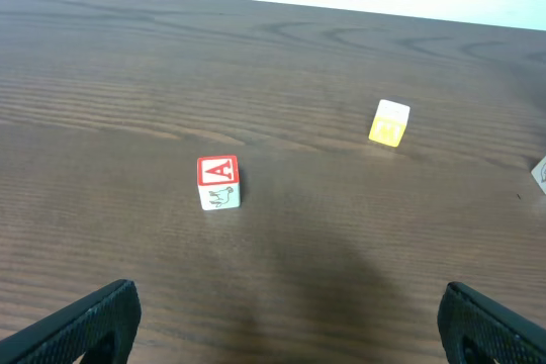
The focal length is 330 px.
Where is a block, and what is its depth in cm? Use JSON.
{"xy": [217, 168], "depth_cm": 25.0}
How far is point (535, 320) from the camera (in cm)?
22.2
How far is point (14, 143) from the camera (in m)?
0.29
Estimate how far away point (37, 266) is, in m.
0.22
